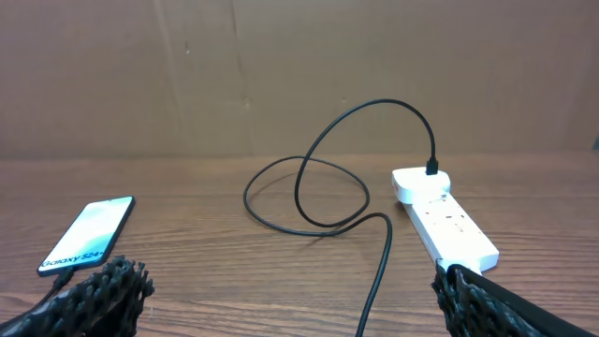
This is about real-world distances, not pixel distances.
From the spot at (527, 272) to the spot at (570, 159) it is 0.351 m.
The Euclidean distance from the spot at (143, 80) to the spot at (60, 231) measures 0.320 m.
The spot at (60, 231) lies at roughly 0.442 m from the camera.
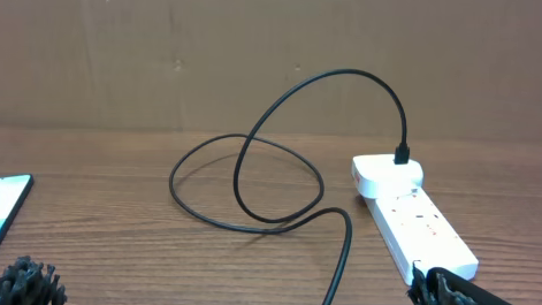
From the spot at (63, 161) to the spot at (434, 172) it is 0.527 m.
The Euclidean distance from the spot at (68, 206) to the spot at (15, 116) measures 0.342 m.
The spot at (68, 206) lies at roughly 0.428 m from the camera.
